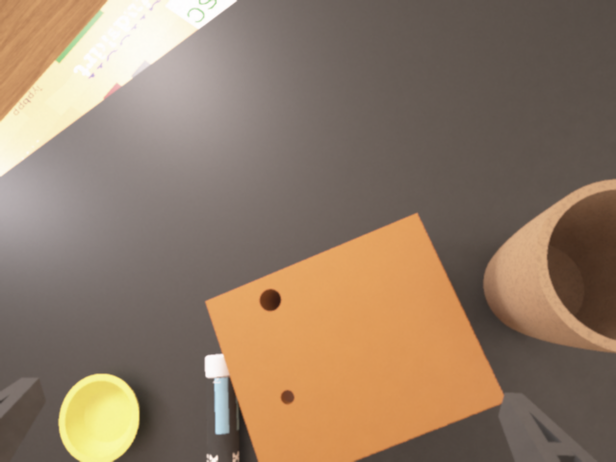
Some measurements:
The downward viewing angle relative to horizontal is 76 degrees.
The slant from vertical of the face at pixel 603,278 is 4 degrees.
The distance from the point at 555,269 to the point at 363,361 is 5 inches.
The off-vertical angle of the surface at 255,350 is 90 degrees.
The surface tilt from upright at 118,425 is 90 degrees.
